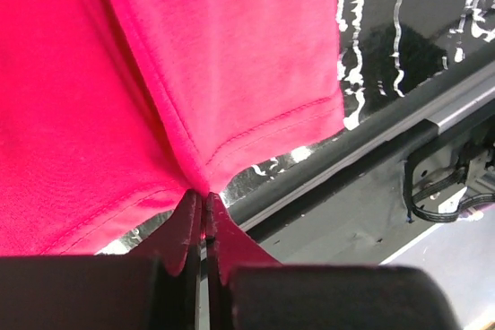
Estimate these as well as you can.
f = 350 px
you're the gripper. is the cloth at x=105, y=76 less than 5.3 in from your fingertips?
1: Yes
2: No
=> 1
